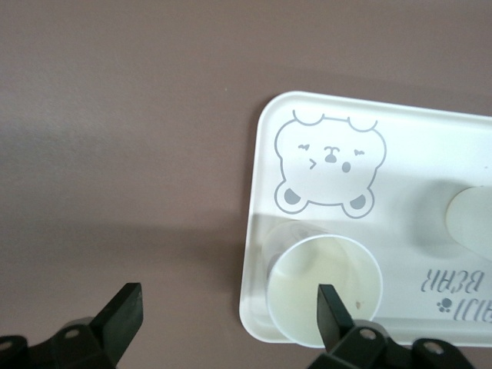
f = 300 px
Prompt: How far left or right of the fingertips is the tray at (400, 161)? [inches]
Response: 5.9 to the right

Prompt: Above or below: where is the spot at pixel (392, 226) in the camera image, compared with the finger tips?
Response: above

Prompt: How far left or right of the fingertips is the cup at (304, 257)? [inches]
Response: 2.4 to the right

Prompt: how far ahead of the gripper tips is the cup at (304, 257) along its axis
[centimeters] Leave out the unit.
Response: 10.1

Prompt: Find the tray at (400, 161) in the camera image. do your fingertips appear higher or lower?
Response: lower

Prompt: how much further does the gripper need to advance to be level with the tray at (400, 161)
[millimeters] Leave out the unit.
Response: 114

